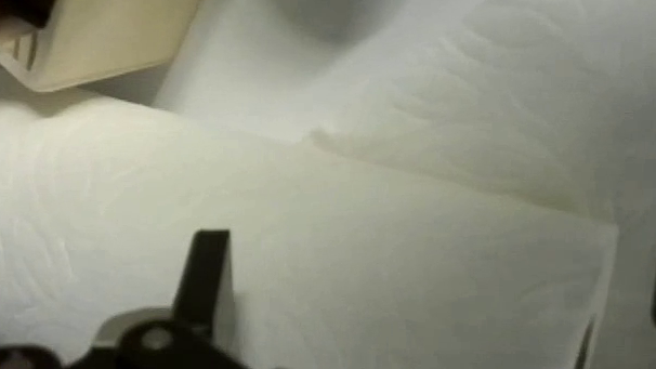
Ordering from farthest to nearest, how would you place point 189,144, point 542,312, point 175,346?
point 189,144 → point 542,312 → point 175,346

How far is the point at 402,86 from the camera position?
0.772ft

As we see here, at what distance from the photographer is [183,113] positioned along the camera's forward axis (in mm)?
277

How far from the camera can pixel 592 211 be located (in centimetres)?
22.0

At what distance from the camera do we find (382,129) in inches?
9.53

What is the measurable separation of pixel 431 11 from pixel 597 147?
0.06 metres

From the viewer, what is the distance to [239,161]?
0.680 ft

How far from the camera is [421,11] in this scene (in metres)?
0.23

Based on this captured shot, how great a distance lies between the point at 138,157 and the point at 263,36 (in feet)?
0.21

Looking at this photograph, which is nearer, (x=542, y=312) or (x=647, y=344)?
(x=542, y=312)

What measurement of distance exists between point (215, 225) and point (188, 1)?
0.305ft

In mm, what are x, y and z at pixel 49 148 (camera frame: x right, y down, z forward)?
(-80, -10, 224)

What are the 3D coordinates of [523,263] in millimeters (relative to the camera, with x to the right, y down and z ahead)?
(42, 17, 173)

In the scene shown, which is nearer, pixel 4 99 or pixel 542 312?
pixel 542 312

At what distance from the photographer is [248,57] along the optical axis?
259 millimetres

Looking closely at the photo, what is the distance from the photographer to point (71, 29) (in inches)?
8.32

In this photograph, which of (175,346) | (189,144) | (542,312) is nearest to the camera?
(175,346)

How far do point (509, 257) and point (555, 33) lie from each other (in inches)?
2.80

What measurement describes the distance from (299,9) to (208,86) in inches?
1.76

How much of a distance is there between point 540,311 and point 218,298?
0.07m

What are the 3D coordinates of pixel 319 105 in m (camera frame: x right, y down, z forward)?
(-0.003, -0.025, 0.251)

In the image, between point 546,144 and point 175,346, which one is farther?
point 546,144

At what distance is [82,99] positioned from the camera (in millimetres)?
242
